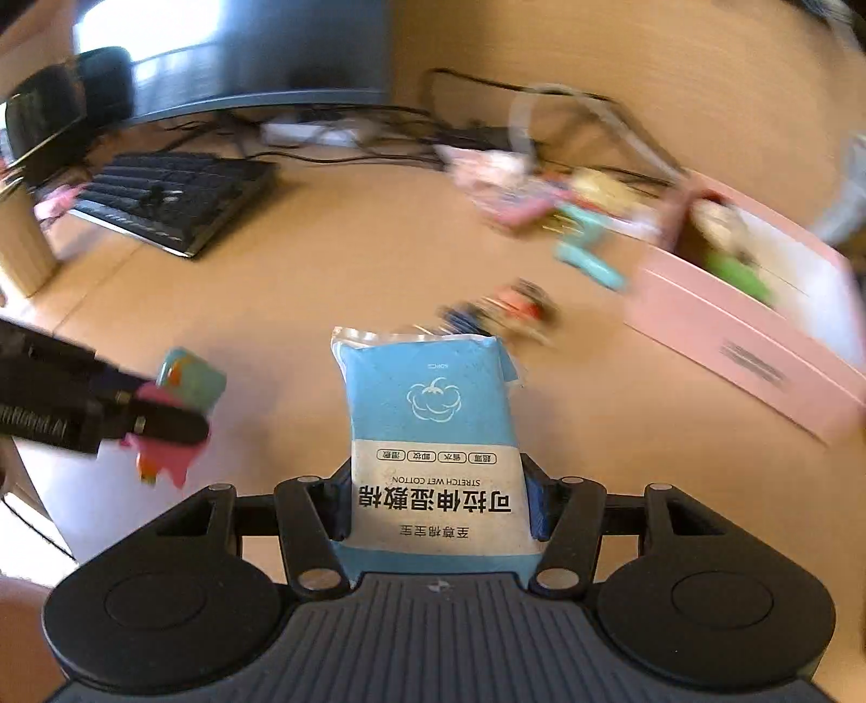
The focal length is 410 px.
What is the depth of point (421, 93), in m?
0.43
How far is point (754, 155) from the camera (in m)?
0.30
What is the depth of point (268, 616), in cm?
4.6
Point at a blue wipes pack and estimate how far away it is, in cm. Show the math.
Pixel: (437, 472)
Edge pixels: (351, 456), (519, 453)
Span in pixels = sqrt((519 - 351)^2 + (456 - 453)^2) = 168 px
True span: about 4.7 cm
Depth = focal length * true span / span in pixels = 410 * 4.7 / 168 = 11.5 cm
